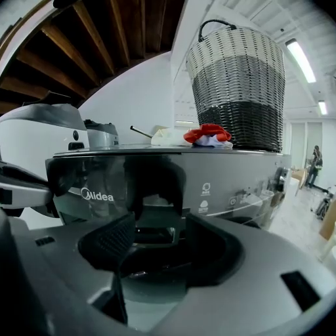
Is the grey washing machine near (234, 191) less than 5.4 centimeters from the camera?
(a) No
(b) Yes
a

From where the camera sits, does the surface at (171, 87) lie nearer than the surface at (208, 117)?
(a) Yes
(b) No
b

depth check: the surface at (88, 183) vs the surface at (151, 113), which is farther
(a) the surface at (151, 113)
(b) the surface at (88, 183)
a

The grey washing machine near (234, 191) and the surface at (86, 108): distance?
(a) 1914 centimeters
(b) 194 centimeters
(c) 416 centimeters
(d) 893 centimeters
b

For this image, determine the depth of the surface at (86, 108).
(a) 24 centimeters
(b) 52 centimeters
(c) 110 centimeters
c

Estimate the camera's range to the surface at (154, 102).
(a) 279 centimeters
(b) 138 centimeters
b

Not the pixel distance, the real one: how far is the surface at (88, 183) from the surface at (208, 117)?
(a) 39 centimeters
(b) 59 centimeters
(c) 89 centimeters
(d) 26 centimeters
a

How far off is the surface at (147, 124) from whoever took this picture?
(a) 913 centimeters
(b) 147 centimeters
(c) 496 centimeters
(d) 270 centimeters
b

